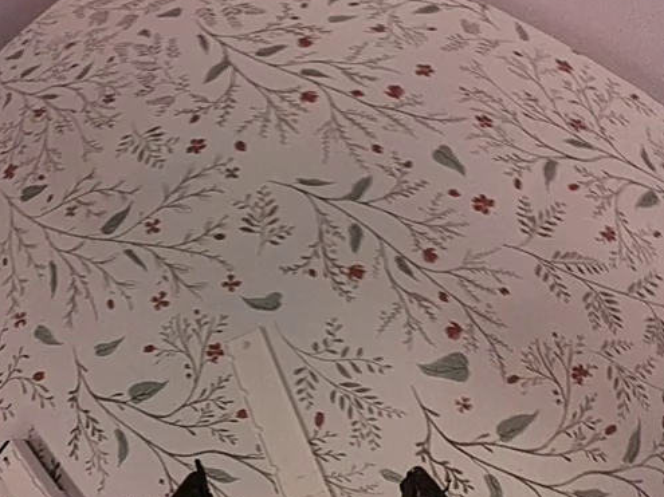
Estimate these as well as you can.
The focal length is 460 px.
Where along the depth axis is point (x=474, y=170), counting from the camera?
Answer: From the lens, point (x=474, y=170) is about 34.2 cm away.
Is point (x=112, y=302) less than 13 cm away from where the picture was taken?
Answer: no
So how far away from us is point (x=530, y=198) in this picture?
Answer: The camera sees point (x=530, y=198) at a depth of 33.0 cm.
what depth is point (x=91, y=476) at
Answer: Point (x=91, y=476) has a depth from the camera of 26.2 cm.
